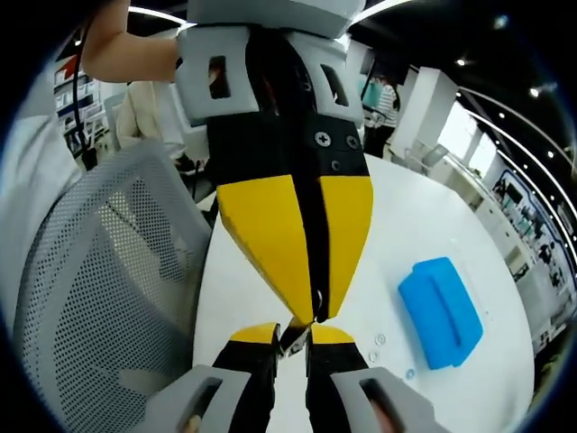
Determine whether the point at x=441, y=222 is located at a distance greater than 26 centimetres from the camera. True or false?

True.

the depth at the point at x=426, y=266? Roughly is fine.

24 centimetres.

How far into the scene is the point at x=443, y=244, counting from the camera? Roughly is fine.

37 centimetres.

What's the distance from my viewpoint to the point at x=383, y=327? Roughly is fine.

21 centimetres.

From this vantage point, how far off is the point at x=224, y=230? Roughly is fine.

27 centimetres.

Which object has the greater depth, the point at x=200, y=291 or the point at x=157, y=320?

The point at x=200, y=291.

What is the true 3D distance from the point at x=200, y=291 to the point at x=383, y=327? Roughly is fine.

24 centimetres.

